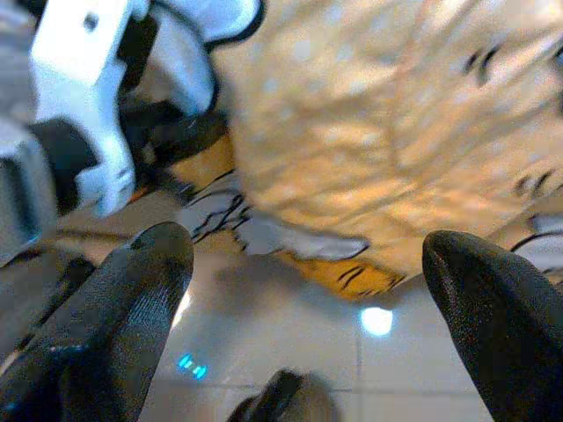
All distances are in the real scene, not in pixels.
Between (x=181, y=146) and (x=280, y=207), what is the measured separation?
12.2 cm

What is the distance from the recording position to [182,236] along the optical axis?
3.85 inches

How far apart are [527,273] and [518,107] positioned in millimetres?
239

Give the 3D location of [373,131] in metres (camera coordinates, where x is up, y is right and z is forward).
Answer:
(0.056, 0.068, 0.265)

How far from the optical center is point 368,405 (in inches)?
27.42

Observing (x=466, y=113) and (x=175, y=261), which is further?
(x=466, y=113)

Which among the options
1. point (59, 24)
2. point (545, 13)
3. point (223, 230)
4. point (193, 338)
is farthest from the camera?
point (193, 338)

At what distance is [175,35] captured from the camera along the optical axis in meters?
0.204

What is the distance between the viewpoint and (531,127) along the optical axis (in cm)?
26.8

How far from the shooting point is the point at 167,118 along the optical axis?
0.773 feet

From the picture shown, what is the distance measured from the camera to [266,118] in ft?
0.821

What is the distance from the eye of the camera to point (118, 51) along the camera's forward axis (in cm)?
16.0

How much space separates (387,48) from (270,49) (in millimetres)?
74

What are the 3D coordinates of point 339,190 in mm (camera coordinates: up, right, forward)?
(14, 50, 306)

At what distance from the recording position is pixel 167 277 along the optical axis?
0.273 feet

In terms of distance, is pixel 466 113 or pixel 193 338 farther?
pixel 193 338

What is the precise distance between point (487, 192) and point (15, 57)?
385 millimetres

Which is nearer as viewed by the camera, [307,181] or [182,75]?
[182,75]

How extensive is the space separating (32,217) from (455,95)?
0.262 meters

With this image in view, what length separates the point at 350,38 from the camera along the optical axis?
215 mm

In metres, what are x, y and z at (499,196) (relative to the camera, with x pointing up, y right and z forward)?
(0.010, 0.195, 0.319)

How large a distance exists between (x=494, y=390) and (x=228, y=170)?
32.5 centimetres

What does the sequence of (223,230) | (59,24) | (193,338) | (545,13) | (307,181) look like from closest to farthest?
1. (59,24)
2. (545,13)
3. (307,181)
4. (223,230)
5. (193,338)
